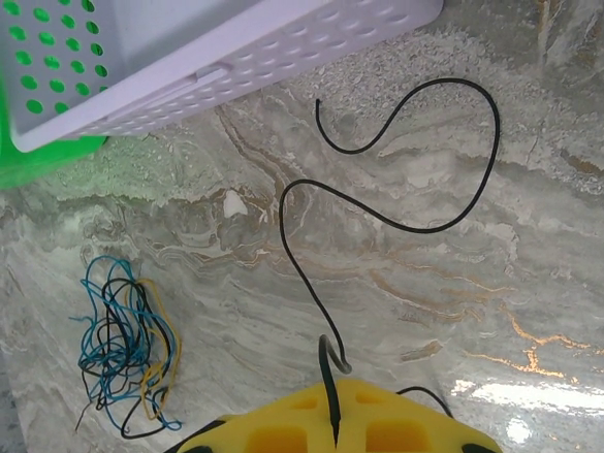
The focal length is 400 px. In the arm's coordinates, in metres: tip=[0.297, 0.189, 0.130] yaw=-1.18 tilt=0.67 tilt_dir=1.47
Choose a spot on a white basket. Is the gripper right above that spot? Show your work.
White basket: at (93, 67)
Where the gripper would land: (476, 292)
Gap right in the picture ≈ -0.249 m
Gap up in the picture ≈ 0.135 m
Picture right, in the arm's axes = (cos(yaw), sin(yaw)) = (cos(-1.18), sin(-1.18)) = (0.381, -0.925)
Picture up, in the arm's axes = (-sin(yaw), cos(yaw)) = (0.925, 0.381)
Move = gap right × picture right + gap up × picture up = -0.249 × (0.381, -0.925) + 0.135 × (0.925, 0.381) = (0.030, 0.282) m
New position = tip + move = (0.297, 0.189) + (0.030, 0.282) = (0.327, 0.471) m
Length of the move = √(0.030² + 0.282²) = 0.284 m
Lined up (within 0.02 m)? 0.284 ≥ 0.02, so no
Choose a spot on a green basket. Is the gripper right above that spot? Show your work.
Green basket: at (22, 167)
Where the gripper would land: (476, 292)
Gap right in the picture ≈ -0.282 m
Gap up in the picture ≈ 0.067 m
Picture right, in the arm's axes = (cos(yaw), sin(yaw)) = (cos(-1.18), sin(-1.18)) = (0.381, -0.925)
Picture up, in the arm's axes = (-sin(yaw), cos(yaw)) = (0.925, 0.381)
Move = gap right × picture right + gap up × picture up = -0.282 × (0.381, -0.925) + 0.067 × (0.925, 0.381) = (-0.045, 0.286) m
New position = tip + move = (0.297, 0.189) + (-0.045, 0.286) = (0.252, 0.475) m
Length of the move = √((-0.045)² + 0.286²) = 0.290 m
Lined up (within 0.02 m)? 0.290 ≥ 0.02, so no
